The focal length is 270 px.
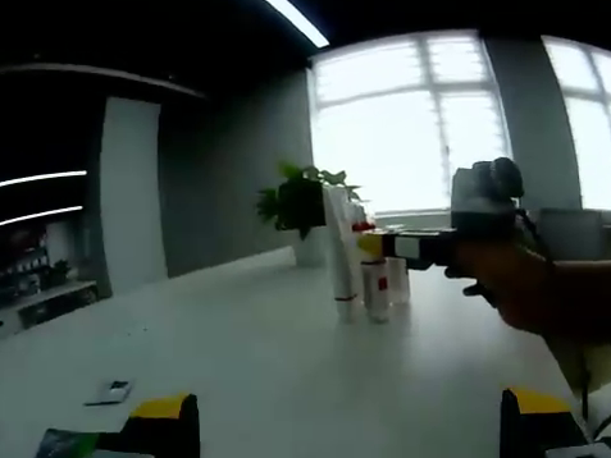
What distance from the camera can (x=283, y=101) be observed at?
8.426 ft

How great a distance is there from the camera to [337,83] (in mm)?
2394

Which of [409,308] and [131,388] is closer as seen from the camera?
[131,388]

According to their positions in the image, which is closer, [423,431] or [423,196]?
[423,431]

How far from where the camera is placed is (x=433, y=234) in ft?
0.802

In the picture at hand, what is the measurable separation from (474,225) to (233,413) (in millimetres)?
272

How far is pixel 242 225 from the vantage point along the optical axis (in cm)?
281.4

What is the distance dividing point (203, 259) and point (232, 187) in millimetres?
933

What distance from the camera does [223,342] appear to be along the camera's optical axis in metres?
0.337

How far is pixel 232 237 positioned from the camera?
2881mm

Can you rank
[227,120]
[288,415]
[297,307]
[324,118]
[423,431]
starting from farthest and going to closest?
[227,120], [324,118], [297,307], [288,415], [423,431]

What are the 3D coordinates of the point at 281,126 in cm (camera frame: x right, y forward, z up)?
(-26.4, 258.5, 103.2)

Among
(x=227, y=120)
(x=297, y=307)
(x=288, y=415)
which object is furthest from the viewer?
(x=227, y=120)

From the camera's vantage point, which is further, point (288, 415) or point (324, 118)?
point (324, 118)

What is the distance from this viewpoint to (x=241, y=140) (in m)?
2.786

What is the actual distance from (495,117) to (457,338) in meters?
2.318

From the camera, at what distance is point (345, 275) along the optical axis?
0.352 m

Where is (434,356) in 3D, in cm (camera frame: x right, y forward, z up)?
(12.7, 22.7, -12.5)

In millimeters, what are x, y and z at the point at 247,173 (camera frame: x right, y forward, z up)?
(-603, 2756, 585)

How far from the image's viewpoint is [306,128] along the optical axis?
248.0 cm

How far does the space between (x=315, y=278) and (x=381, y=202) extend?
1762 millimetres

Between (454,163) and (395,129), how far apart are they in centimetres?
58.0

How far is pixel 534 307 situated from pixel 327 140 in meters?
2.494
